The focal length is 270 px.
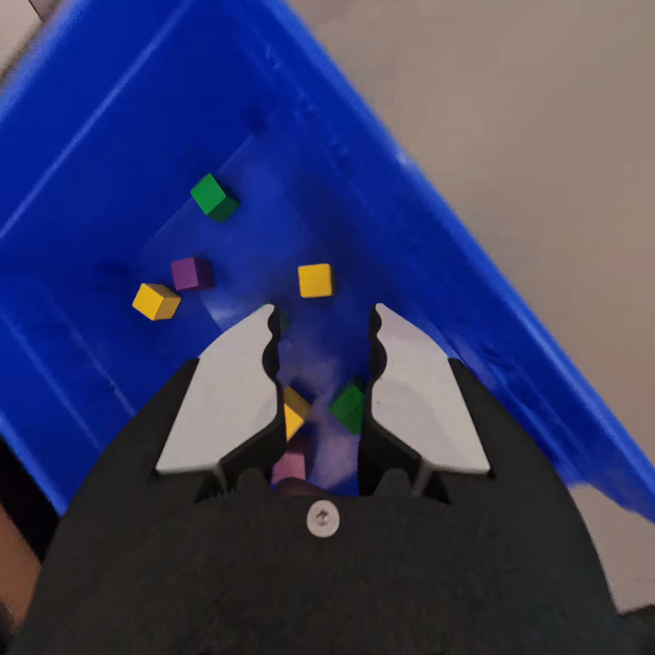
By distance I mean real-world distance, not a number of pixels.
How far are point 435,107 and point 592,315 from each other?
0.165 m

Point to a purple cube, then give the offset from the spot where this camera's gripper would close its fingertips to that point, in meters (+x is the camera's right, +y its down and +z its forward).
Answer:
(290, 466), offset (-0.024, 0.106, 0.048)

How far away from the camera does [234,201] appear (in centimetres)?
19.5

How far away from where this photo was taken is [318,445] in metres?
0.214

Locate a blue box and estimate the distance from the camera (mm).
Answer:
[106, 141], 145 mm

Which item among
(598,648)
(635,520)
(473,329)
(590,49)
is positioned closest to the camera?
(598,648)

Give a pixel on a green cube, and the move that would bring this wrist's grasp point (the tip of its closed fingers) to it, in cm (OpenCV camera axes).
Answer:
(349, 406), offset (1.5, 6.1, 3.5)

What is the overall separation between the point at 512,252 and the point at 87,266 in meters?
0.299

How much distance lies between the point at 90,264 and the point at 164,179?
86 millimetres

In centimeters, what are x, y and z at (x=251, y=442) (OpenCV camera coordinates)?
(-1.8, 2.8, 6.6)

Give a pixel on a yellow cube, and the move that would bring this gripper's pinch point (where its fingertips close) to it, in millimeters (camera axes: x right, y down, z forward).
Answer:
(156, 301), offset (-124, -10, 57)

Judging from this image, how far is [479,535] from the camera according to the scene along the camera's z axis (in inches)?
1.85

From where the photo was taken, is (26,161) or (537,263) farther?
(537,263)

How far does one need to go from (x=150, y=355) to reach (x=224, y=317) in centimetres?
6.5

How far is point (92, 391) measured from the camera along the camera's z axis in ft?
0.556

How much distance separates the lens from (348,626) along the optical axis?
1.50 inches

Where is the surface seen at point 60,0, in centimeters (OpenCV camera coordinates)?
(-20.7, -25.3, 21.3)

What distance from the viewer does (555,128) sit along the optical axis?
0.166 metres

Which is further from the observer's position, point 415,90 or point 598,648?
point 415,90

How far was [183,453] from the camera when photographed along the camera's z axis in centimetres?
6.4

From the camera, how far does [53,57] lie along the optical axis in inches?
4.34
